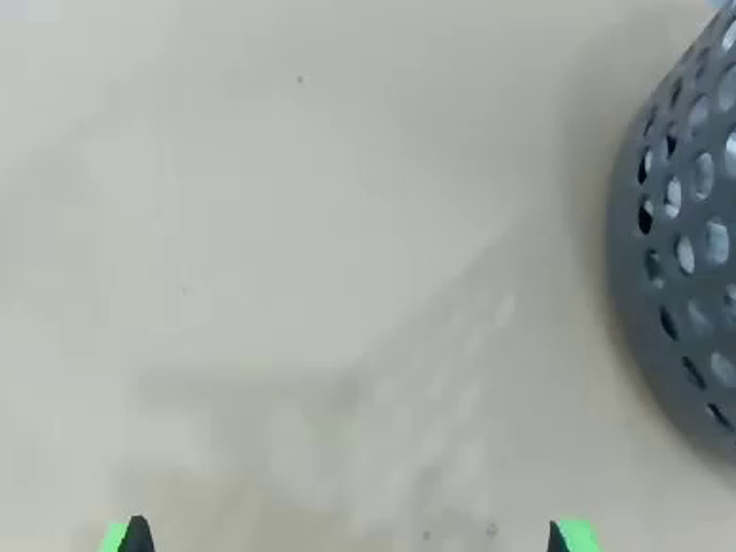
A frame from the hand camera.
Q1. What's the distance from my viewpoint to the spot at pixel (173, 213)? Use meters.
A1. about 0.251 meters

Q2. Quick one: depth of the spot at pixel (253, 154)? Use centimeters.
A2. about 26.2 centimeters

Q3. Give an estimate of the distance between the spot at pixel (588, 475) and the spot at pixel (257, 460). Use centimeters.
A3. about 13.2 centimeters

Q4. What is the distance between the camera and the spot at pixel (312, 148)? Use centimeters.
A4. about 26.7 centimeters

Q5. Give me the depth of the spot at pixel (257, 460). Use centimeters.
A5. about 23.7 centimeters

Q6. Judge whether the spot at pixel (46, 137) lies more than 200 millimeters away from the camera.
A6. yes

